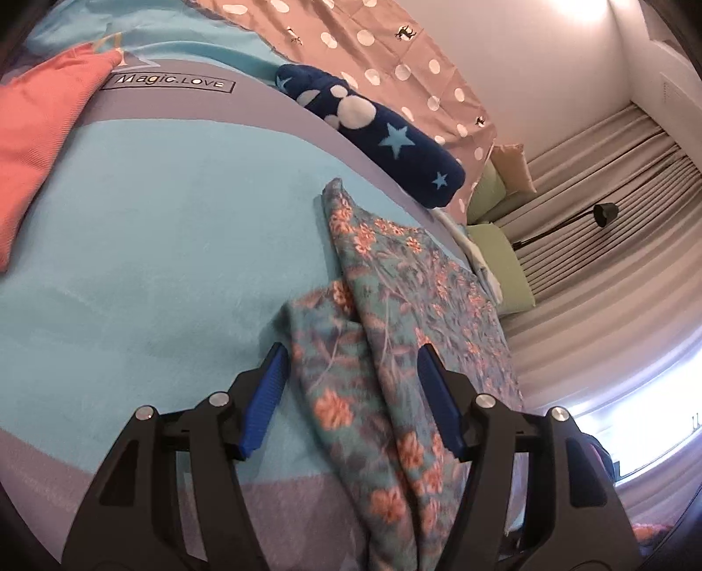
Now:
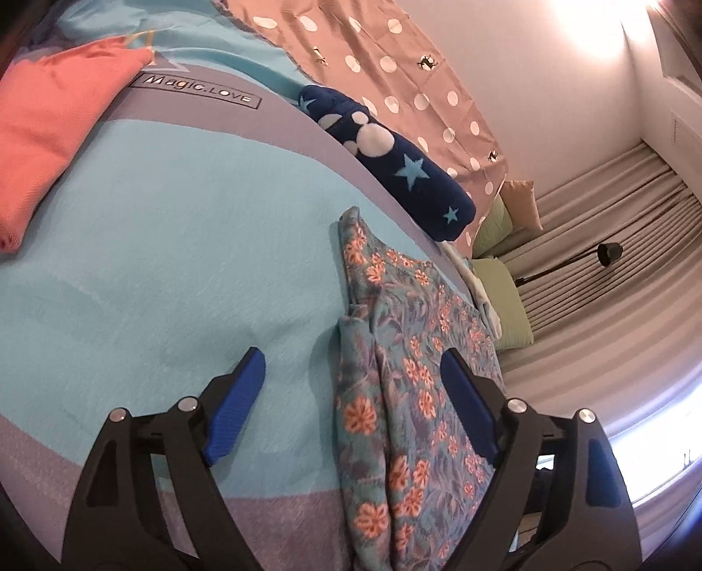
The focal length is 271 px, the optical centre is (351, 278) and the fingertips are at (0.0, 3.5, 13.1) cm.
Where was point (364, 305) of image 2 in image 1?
[353, 275]
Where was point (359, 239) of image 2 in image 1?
[344, 210]
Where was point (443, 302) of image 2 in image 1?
[438, 268]
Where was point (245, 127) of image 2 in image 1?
[220, 112]
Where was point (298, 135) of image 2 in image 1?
[276, 114]
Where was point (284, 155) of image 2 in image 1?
[263, 134]
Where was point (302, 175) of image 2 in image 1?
[281, 151]
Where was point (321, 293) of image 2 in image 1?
[308, 266]
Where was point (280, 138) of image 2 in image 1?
[258, 118]
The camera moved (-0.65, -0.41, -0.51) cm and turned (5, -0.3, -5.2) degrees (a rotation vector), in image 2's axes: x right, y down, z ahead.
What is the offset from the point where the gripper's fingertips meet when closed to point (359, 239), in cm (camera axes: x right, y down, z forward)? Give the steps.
Same point in image 1: (344, 210)
Lens distortion: small
Corrected for the turn = (344, 210) rotated by (-5, 0.3, 5.2) degrees = (351, 234)
Disparity in x = 351 - 359 = -8 px, too small to triangulate
Depth ≈ 19.6 cm
Right of the camera = (x - centre x) · depth / focal length = (359 - 351) · 19.6 / 271 = 0.6 cm
Down from the camera = (y - centre y) · depth / focal length = (239 - 278) · 19.6 / 271 = -2.8 cm
Offset = (right, down, depth) - fingertips = (0.6, -2.8, 19.6) - (0.0, 3.5, 13.1) = (0.6, -6.3, 6.5) cm
Between the fingers? no
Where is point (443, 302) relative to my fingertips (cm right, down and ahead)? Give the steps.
Same point in image 1: (438, 268)
Lens distortion: small
Corrected for the turn = (438, 268) rotated by (-5, 0.3, 5.2) degrees = (439, 300)
Disparity in x = 439 - 443 = -4 px, too small to triangulate
Depth ≈ 29.7 cm
Right of the camera ≈ 10.6 cm
Down from the camera ≈ 2.8 cm
Offset = (right, down, depth) - fingertips = (10.6, 2.8, 29.7) - (0.0, 3.5, 13.1) = (10.6, -0.7, 16.6) cm
Between the fingers? no
